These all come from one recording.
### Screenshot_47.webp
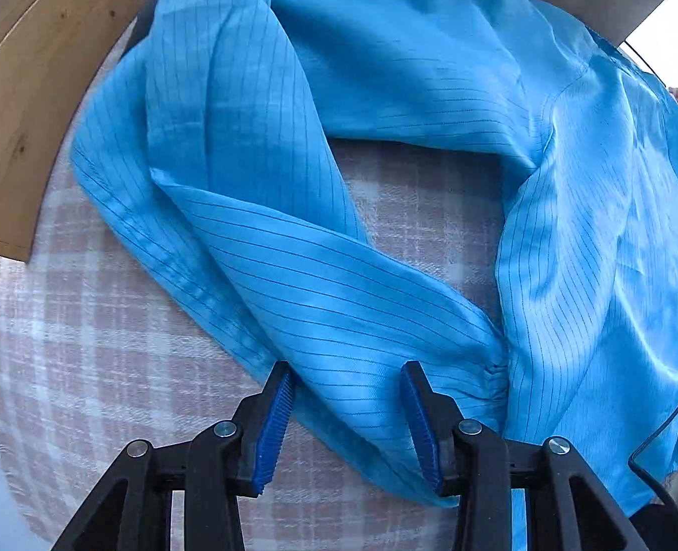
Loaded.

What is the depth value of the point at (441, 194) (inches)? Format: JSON {"result_in": 6.7}
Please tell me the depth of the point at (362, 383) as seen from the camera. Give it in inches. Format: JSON {"result_in": 4.9}
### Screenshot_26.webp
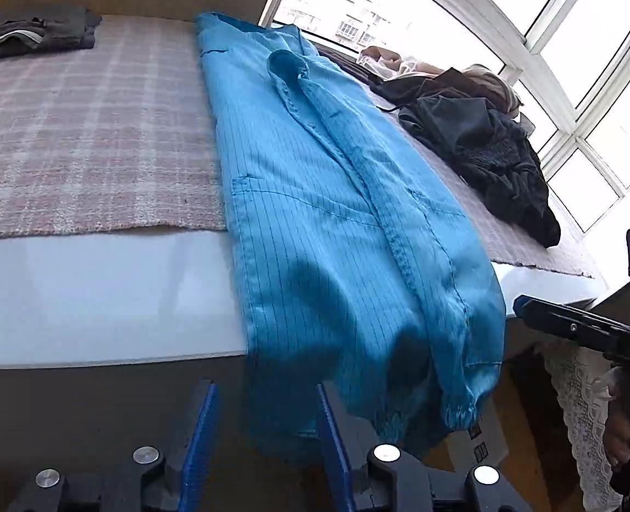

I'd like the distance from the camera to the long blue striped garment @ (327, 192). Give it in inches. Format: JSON {"result_in": 10.2}
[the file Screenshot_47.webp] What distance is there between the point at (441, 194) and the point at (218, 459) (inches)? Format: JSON {"result_in": 6.7}
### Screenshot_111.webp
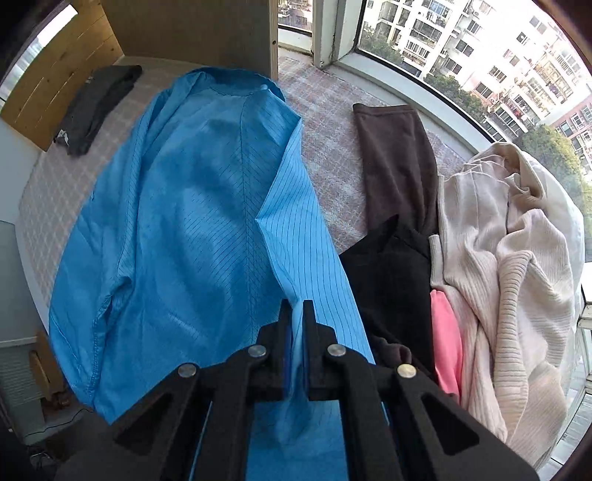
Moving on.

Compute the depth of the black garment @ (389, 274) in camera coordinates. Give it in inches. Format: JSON {"result_in": 8.9}
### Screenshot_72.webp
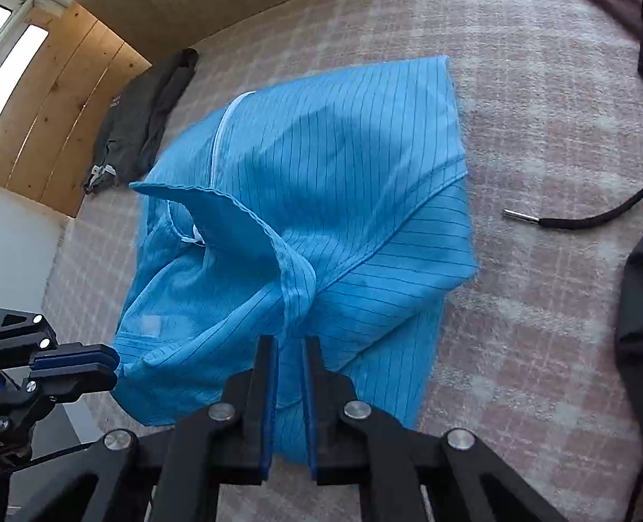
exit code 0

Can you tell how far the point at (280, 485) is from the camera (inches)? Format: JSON {"result_in": 7.7}
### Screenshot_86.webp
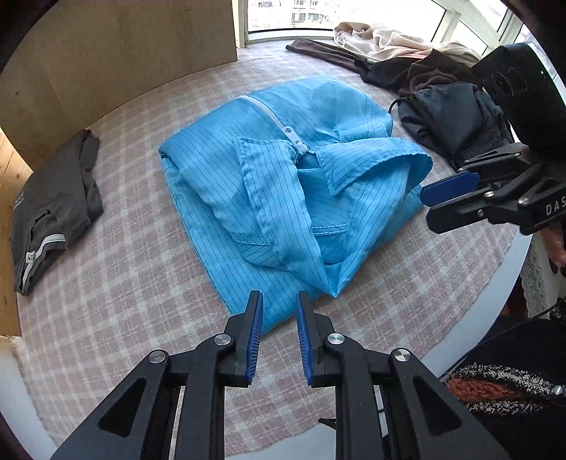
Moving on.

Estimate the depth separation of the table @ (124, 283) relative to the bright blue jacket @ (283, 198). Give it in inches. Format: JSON {"result_in": 1.1}
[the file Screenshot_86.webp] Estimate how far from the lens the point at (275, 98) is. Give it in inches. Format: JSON {"result_in": 8.8}
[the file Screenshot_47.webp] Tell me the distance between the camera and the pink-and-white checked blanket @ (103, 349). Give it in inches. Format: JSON {"result_in": 5.3}
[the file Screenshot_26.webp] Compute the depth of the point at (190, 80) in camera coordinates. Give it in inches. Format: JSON {"result_in": 13.2}
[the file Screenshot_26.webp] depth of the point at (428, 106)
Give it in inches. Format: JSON {"result_in": 22.4}
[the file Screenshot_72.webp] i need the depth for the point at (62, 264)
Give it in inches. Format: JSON {"result_in": 22.3}
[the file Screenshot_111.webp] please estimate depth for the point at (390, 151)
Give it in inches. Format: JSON {"result_in": 11.0}
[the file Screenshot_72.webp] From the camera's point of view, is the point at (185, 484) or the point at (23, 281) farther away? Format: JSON {"result": "point at (23, 281)"}
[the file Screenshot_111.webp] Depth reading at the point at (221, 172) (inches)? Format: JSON {"result_in": 10.3}
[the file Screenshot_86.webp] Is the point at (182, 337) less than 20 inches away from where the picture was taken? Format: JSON {"result": true}
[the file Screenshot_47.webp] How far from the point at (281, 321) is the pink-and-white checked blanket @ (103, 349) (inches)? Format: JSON {"result_in": 4.6}
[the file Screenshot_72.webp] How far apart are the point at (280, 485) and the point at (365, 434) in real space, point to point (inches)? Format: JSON {"result_in": 7.0}
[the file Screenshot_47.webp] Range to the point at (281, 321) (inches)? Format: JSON {"result_in": 4.8}
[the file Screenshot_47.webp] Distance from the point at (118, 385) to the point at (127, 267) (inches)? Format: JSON {"result_in": 2.7}
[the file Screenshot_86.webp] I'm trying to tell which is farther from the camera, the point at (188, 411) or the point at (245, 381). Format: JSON {"result": "point at (245, 381)"}
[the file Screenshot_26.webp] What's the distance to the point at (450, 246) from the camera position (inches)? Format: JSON {"result_in": 11.0}
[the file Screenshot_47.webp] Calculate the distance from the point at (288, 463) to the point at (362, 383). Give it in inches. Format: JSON {"result_in": 2.8}
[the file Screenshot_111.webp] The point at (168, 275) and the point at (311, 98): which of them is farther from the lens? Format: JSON {"result": "point at (311, 98)"}
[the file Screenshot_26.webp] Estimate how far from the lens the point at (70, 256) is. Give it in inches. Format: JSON {"result_in": 5.6}
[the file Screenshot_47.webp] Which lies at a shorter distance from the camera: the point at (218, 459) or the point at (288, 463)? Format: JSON {"result": "point at (218, 459)"}
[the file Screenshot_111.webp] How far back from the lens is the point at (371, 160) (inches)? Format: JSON {"result_in": 11.0}
